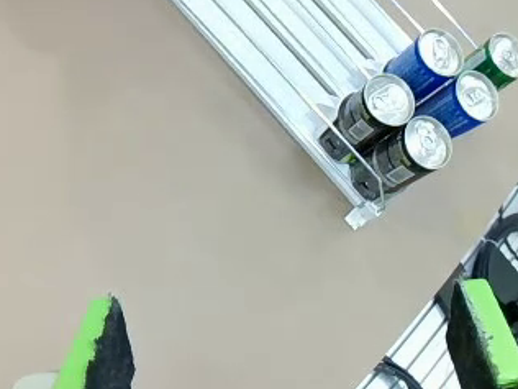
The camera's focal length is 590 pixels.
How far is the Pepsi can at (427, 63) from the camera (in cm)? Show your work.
True size ≈ 4.9 cm
Edge pixels: (411, 44), (444, 83)
Size in pixels = √((444 − 411)² + (83 − 44)²) = 51 px
Distance = focal length × true size / size in pixels = 590 × 4.9 / 51 = 56.7 cm
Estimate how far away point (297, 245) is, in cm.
59.3
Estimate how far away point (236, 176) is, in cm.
59.9
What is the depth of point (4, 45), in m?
0.572
